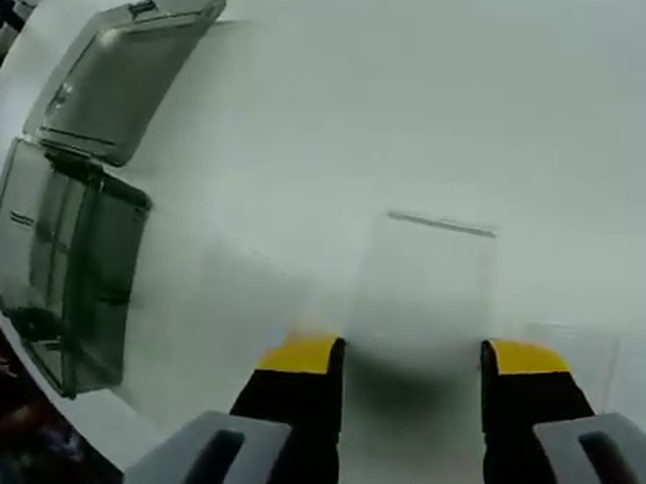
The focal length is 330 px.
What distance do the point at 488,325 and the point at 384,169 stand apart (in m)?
0.08

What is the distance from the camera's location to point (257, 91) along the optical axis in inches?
6.26

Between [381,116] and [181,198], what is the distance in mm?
109

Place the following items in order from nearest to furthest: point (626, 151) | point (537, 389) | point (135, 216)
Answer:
1. point (537, 389)
2. point (626, 151)
3. point (135, 216)

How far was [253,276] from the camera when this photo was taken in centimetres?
14.4

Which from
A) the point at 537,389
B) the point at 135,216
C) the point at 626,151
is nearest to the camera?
the point at 537,389

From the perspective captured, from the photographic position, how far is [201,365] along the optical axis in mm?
145

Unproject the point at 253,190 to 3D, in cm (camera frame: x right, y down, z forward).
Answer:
(-3.3, -2.3, 15.0)

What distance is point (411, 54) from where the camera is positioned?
0.464ft

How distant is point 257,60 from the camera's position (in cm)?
16.3

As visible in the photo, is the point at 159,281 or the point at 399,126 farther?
the point at 159,281

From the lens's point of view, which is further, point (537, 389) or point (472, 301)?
point (472, 301)

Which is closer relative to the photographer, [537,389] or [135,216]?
[537,389]

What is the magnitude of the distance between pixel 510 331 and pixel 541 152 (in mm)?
80

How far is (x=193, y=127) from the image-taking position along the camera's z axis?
0.17 meters

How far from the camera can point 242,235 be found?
0.486ft

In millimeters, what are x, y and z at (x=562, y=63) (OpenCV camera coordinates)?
(122, -93, 120)

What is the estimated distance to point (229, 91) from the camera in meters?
0.16

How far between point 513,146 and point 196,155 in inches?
6.14

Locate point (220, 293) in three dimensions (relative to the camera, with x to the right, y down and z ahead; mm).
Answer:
(-48, 24, 147)

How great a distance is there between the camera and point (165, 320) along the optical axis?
0.504 feet

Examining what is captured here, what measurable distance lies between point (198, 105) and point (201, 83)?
0.052 feet

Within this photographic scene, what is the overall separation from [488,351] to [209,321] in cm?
11.8
